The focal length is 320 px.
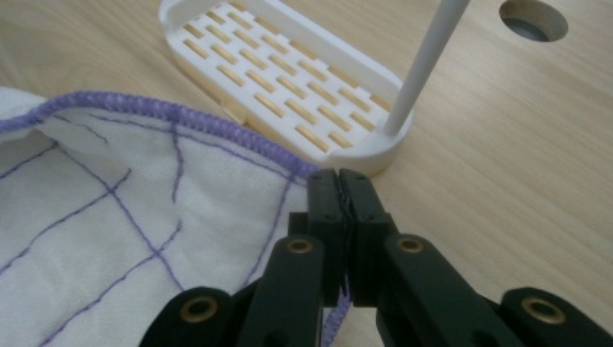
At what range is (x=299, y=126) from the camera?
16.6 cm

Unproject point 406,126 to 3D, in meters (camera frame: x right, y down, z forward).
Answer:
(0.049, -0.023, 0.152)

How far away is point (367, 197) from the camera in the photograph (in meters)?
0.088

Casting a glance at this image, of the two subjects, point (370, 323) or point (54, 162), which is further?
point (54, 162)

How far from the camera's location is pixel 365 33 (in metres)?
0.219

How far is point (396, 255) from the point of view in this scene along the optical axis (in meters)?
0.067

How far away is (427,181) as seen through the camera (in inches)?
6.62

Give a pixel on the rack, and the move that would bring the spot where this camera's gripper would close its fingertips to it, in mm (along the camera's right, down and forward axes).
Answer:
[289,80], offset (-18, -60, 69)

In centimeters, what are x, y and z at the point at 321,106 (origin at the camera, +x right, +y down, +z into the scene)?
(0.9, -3.7, 17.3)

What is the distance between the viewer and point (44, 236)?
14.7 cm

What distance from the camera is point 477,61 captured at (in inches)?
8.30

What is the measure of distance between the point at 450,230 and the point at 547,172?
71mm

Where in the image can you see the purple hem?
(217,130)

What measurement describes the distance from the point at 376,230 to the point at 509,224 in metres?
0.120

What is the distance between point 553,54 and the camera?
217 millimetres

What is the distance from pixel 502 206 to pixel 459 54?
111 mm

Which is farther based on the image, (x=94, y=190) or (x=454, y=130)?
(x=454, y=130)

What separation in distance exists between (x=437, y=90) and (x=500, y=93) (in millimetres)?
41

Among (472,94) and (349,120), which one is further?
(472,94)
